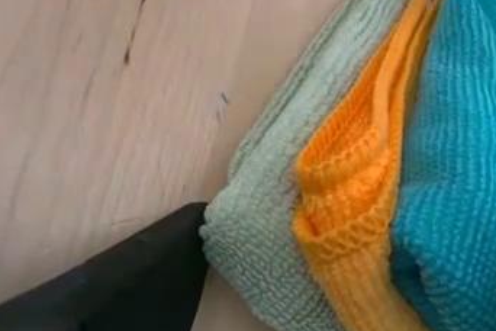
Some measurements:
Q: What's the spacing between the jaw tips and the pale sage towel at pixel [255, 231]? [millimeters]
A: 23 mm
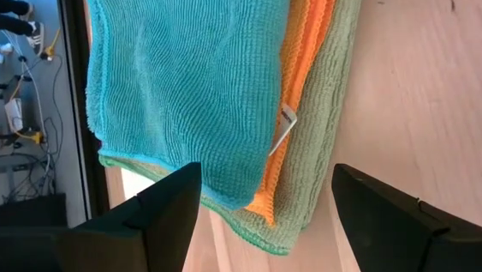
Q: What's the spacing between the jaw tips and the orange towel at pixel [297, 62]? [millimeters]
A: 57 mm
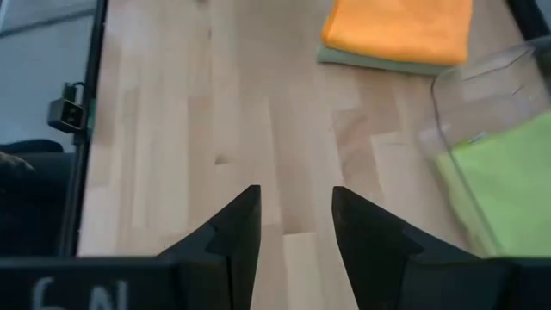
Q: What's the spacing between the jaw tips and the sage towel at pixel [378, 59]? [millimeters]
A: 377 mm
